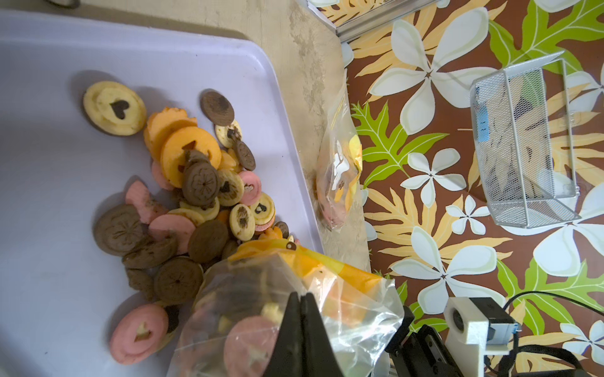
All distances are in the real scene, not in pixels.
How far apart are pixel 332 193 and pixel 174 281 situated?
0.717 feet

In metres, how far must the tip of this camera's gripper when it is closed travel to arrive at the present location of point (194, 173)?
0.106

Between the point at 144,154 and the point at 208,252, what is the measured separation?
7.8cm

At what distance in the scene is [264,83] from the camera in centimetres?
26.0

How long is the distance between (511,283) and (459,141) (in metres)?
0.352

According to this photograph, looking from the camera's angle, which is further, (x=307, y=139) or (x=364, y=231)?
(x=364, y=231)

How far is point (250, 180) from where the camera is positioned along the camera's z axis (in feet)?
0.647

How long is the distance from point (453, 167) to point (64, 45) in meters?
0.658

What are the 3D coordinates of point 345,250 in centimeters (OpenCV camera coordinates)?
(10.1, 13.4, 47.2)

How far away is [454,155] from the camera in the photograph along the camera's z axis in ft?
1.711

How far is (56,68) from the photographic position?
0.374 feet

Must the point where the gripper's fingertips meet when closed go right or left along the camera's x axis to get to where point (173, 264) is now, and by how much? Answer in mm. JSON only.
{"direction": "left", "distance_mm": 87}

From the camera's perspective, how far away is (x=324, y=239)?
15.27 inches

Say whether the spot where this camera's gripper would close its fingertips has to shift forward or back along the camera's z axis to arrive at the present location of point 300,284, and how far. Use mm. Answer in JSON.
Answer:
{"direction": "forward", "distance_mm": 21}

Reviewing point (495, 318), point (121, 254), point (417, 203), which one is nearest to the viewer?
point (121, 254)

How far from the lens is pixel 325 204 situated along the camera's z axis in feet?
1.124

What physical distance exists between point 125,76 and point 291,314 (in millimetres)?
171

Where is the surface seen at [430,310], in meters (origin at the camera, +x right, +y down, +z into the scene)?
(0.392, 0.351, 0.637)

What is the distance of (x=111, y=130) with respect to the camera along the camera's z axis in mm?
127

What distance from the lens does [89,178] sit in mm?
123

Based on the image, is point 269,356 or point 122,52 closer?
point 269,356

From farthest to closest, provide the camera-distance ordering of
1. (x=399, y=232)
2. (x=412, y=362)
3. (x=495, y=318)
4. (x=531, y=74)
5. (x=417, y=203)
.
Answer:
(x=399, y=232)
(x=417, y=203)
(x=531, y=74)
(x=412, y=362)
(x=495, y=318)

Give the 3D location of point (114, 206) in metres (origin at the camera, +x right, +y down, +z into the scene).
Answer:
(-0.116, 0.012, 0.131)

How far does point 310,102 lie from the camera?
0.371 meters

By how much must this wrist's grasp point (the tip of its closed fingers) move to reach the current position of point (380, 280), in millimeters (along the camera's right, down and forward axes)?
(57, 13, 57)

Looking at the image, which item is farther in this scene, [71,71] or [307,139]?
[307,139]

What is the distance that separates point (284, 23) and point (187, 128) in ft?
0.851
